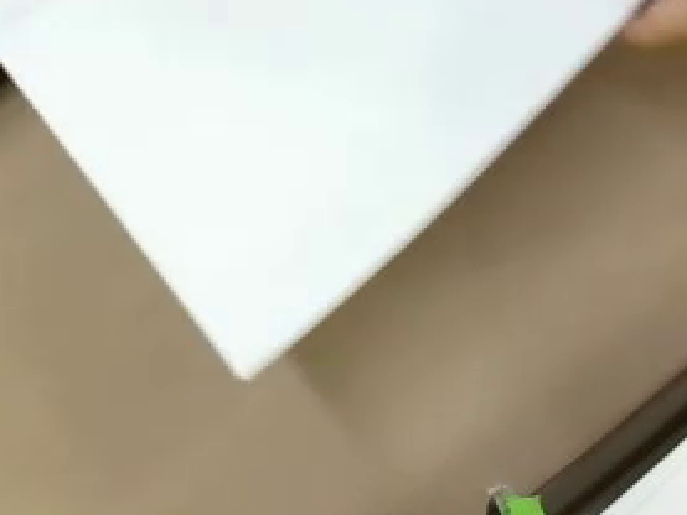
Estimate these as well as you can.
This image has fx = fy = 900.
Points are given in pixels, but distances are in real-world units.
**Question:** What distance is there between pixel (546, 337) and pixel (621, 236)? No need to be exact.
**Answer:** I'd say 65mm.

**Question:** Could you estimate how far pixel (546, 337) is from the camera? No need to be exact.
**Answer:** 442mm, roughly.

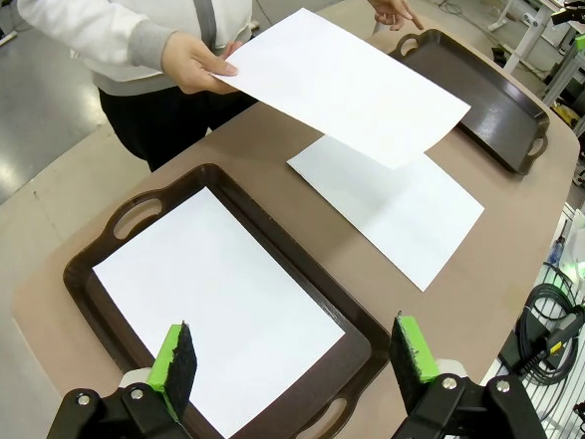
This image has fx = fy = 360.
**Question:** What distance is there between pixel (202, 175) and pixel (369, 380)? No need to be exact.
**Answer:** I'd say 376mm.

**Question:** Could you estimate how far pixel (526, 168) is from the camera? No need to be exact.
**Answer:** 626mm, roughly.

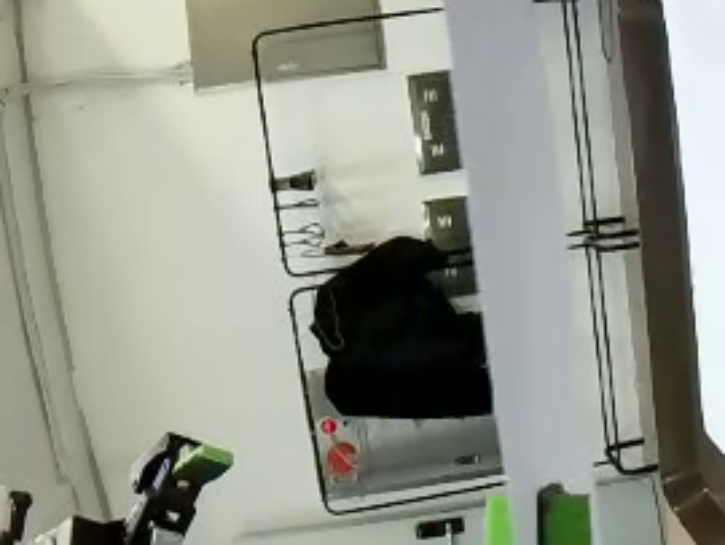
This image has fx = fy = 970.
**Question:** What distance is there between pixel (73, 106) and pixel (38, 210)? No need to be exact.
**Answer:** I'd say 485mm.

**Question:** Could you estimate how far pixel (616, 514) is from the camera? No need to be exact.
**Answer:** 4384mm, roughly.

